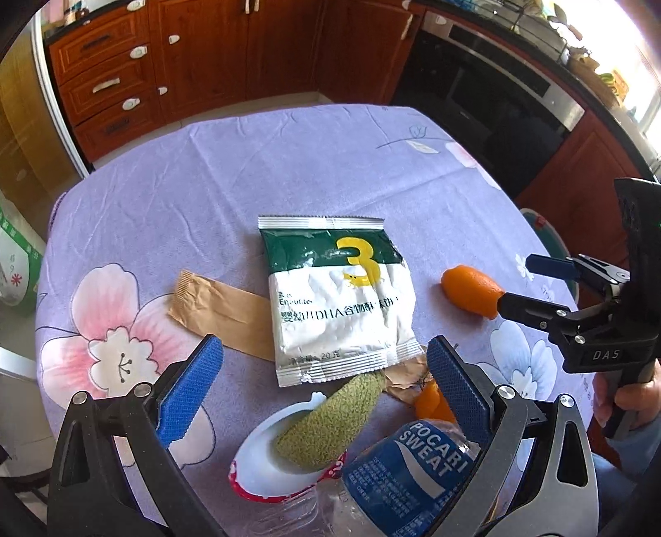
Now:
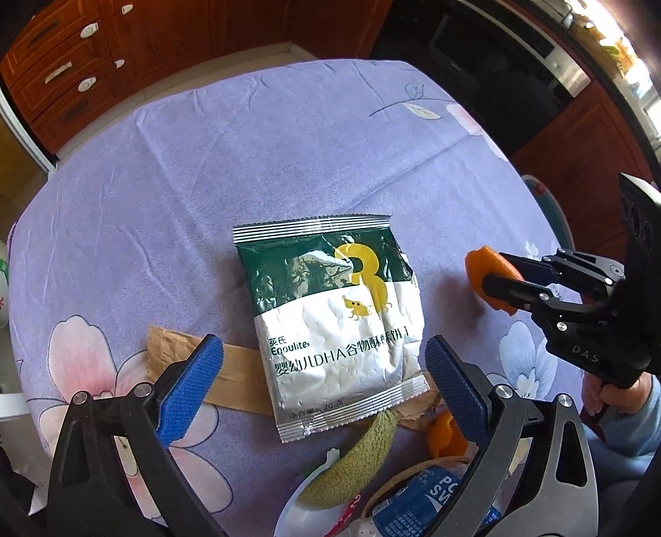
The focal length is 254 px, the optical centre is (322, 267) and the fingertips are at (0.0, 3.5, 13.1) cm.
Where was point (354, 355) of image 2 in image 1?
[351, 315]
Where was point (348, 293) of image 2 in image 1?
[347, 270]
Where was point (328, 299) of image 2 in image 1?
[329, 271]
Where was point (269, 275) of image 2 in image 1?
[283, 249]
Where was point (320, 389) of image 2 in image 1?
[319, 339]
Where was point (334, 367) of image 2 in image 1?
[333, 323]
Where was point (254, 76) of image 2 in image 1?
[286, 112]
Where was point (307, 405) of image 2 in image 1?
[306, 352]
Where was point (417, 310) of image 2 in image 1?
[408, 286]
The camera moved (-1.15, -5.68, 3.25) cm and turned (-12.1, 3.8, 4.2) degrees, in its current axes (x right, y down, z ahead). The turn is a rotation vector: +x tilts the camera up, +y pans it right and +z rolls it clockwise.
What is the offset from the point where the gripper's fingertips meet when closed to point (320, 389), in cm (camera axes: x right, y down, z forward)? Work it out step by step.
In image 1: (319, 339)
Lens distortion: too large to triangulate
Estimated depth ≈ 12.3 cm
Right of the camera ≈ -0.1 cm
Down from the camera ≈ 6.4 cm
Offset = (right, down, depth) − fingertips = (-0.1, 6.4, 12.3) − (0.0, 3.5, 13.1) = (-0.1, 2.9, -0.8) cm
Is that point where the fingertips would close? no
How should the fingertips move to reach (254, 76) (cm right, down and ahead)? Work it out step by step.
In image 1: (286, 112)
Lens distortion: too large to triangulate
Estimated depth ≈ 20.4 cm
Right of the camera ≈ -7.2 cm
Down from the camera ≈ -20.2 cm
Offset = (right, down, depth) − fingertips = (-7.2, -20.2, 20.4) − (0.0, 3.5, 13.1) = (-7.2, -23.7, 7.3) cm
Is that point where the fingertips would close? no
